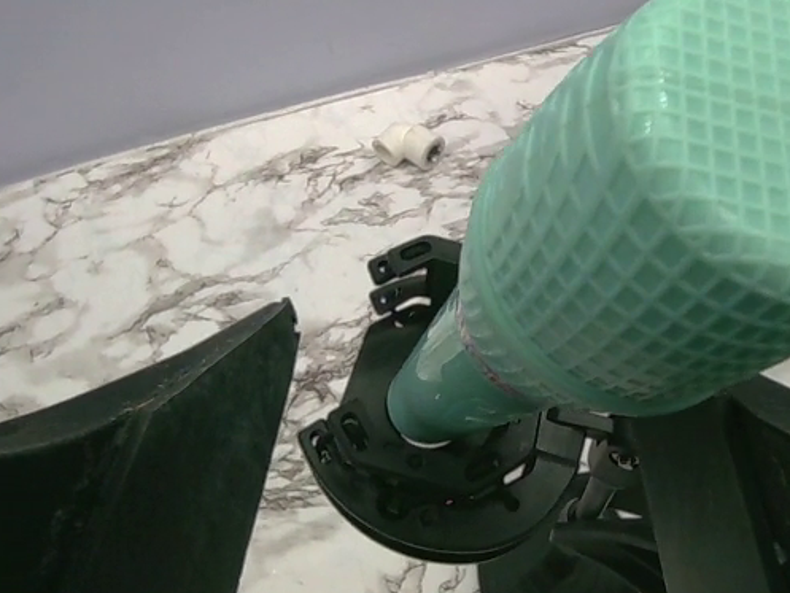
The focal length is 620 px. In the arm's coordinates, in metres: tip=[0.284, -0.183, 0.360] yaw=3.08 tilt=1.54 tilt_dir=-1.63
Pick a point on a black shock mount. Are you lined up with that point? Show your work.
Black shock mount: at (431, 472)
Going straight down, the gripper lands at: (466, 584)
Gap right in the image ≈ -0.008 m
Gap up in the image ≈ -0.019 m, ignoring height (the point only appears above the landing spot because of the viewpoint)
Image right, in the arm's axes = (cos(yaw), sin(yaw)) = (cos(3.08), sin(3.08)) = (-0.998, 0.062)
Image up, in the arm's axes = (-sin(yaw), cos(yaw)) = (-0.062, -0.998)
Move = gap right × image right + gap up × image up = -0.008 × (-0.998, 0.062) + (-0.019) × (-0.062, -0.998) = (0.009, 0.018) m
New position = tip + move = (0.284, -0.183) + (0.009, 0.018) = (0.293, -0.165) m
Distance to move = √(0.009² + 0.018²) = 0.02012 m
Lined up (within 0.02 m)? 0.02012 ≥ 0.02, so no
